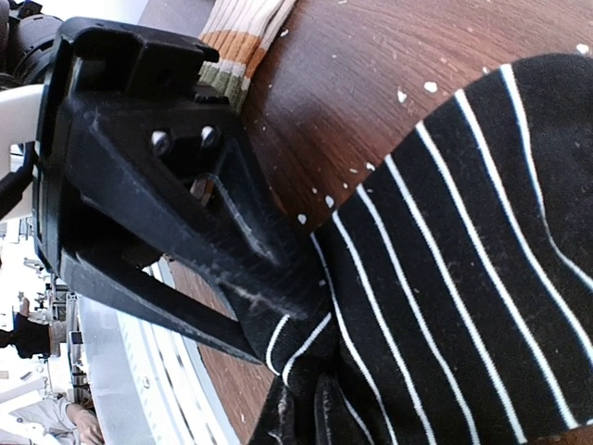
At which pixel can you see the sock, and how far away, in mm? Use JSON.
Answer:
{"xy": [463, 260], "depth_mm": 66}

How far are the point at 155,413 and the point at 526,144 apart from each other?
28.0 centimetres

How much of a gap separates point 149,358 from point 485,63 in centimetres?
26.3

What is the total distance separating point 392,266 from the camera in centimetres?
8.0

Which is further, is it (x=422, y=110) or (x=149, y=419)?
(x=149, y=419)

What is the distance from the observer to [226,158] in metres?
0.106

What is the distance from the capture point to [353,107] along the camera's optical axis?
0.099 m

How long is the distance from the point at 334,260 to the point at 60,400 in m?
1.060

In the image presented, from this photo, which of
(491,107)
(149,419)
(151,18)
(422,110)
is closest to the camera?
(491,107)

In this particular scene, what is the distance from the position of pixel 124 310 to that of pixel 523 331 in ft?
0.368

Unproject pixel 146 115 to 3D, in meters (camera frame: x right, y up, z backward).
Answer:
(-0.042, 0.028, -0.076)

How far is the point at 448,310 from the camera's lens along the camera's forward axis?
0.067m

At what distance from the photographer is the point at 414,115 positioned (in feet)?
0.273

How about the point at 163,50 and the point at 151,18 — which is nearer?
the point at 163,50

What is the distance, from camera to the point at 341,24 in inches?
4.14

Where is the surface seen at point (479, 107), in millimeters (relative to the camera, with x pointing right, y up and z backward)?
(43, 27, -64)

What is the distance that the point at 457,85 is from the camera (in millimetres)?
74

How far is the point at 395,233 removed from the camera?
8.0 centimetres
